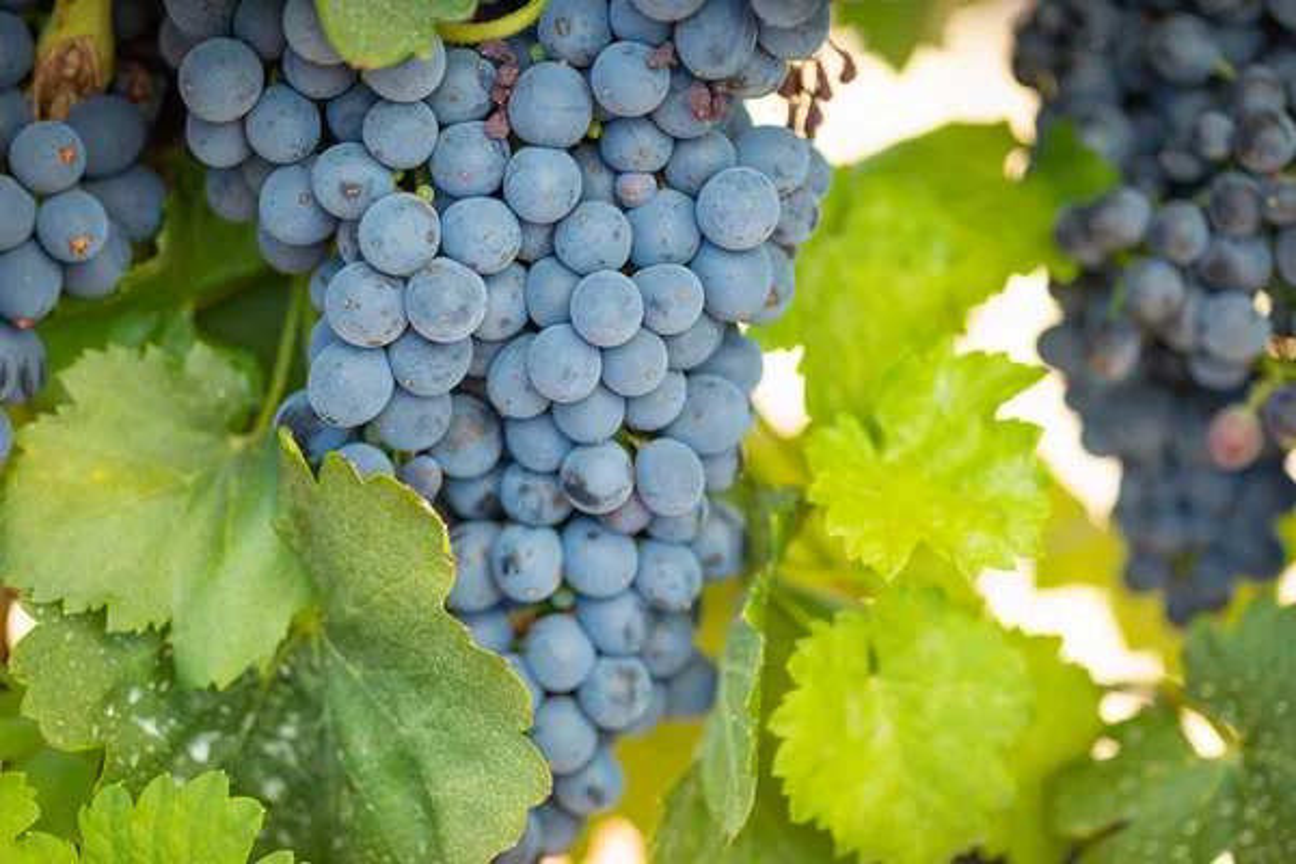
### Looking at the picture, what's the actual width of the blue grape at 294,206?
1.3 cm

### Which one is more distant from the lens: the green grape leaf at 921,251 or the blue grape at 294,206?
(A) the green grape leaf
(B) the blue grape
(A) the green grape leaf

### How wide do my fingers need to spread to hold the vine stem at 284,353?
0.3 cm

### So how far away from us is the vine stem at 284,353 in this picture?
(A) 9.7 cm
(B) 34.7 cm
(C) 65.8 cm
(D) 18.3 cm
(B) 34.7 cm

